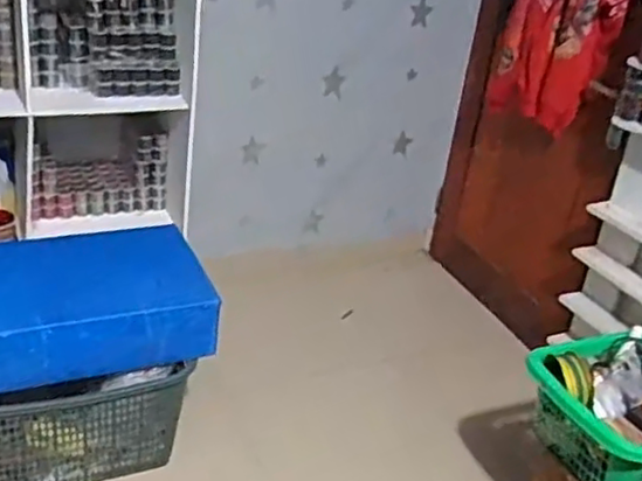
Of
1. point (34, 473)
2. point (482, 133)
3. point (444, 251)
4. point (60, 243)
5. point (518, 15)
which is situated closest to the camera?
point (34, 473)

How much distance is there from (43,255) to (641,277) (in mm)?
1607

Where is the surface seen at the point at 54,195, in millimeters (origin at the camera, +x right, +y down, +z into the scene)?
(-796, -134, 2291)

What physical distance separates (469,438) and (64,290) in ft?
3.919

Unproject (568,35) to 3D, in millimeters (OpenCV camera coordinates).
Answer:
(716, -593, 2219)

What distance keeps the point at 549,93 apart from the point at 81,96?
136.7 cm

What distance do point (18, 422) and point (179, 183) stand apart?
0.866 m

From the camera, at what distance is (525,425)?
2.083 metres

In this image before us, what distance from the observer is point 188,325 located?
1.820 meters

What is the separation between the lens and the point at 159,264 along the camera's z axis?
1.926 metres

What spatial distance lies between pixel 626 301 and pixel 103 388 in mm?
1465

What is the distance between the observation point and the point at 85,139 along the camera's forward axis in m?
2.257

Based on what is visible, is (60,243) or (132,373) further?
(60,243)

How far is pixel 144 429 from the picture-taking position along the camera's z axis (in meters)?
1.895

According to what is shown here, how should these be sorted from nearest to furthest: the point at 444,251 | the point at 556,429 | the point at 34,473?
the point at 556,429 < the point at 34,473 < the point at 444,251

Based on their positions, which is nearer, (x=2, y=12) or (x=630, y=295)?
(x=2, y=12)

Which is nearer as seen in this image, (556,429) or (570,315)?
(556,429)

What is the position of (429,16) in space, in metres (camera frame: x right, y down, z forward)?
(0.385, -0.794, 2.723)

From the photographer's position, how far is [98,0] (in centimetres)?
207.8

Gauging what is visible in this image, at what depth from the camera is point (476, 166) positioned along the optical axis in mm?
2703

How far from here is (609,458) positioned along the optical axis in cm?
152.4

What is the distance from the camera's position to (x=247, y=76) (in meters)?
2.586

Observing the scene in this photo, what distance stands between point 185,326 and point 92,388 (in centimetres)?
25.2
